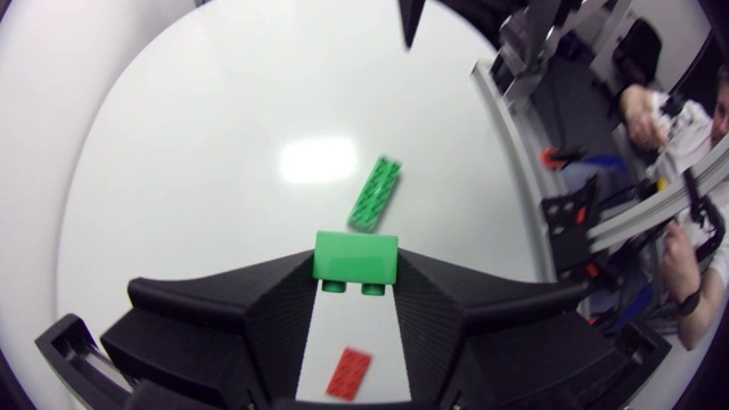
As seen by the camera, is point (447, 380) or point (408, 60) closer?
point (447, 380)

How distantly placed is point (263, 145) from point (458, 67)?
0.383 meters

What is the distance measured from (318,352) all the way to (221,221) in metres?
0.200

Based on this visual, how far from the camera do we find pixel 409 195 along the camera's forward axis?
327 millimetres

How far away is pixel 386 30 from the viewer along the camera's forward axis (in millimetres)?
475

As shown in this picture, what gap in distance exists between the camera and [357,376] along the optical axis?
226 millimetres

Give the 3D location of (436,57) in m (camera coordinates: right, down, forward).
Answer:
(0.166, -0.250, 0.445)

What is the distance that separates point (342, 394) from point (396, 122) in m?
0.367

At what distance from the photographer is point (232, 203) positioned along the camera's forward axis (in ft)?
1.027

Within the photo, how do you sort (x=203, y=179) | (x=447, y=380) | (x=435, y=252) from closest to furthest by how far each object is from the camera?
(x=447, y=380) < (x=435, y=252) < (x=203, y=179)

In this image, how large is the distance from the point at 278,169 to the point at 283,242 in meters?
0.099

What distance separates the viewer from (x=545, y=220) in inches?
10.78

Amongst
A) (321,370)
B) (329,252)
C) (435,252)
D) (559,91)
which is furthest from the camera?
(559,91)

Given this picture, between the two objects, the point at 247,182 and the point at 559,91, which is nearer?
the point at 247,182

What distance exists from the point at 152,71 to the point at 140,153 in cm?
25.5

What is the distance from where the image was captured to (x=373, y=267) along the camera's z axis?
0.091 meters

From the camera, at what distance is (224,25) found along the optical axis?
1.604 ft

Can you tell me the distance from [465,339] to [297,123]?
364 mm

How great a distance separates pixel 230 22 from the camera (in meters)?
0.495

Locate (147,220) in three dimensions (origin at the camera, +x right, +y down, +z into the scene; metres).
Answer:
(-0.305, 0.052, 0.294)

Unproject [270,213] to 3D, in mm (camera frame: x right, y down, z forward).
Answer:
(-102, 35, 310)

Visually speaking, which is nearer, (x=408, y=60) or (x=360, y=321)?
(x=360, y=321)

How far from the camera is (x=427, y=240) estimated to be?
0.996ft
